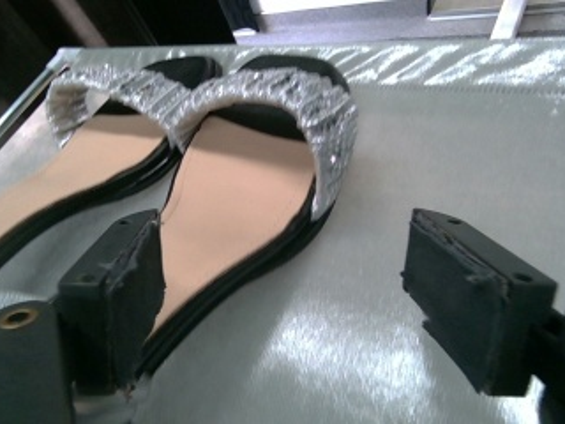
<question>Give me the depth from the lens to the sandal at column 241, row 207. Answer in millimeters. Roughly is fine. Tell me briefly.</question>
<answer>169 mm.</answer>
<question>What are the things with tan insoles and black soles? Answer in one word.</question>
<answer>Sandals</answer>
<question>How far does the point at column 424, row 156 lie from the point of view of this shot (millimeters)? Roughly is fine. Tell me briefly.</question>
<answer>Maybe 164 mm.</answer>
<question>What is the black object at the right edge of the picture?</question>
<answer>It is one of the gripper's black fingers.</answer>
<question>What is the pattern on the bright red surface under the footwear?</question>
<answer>The surface is silvery grey, not red.</answer>
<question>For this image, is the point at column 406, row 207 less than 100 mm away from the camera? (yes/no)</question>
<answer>No</answer>
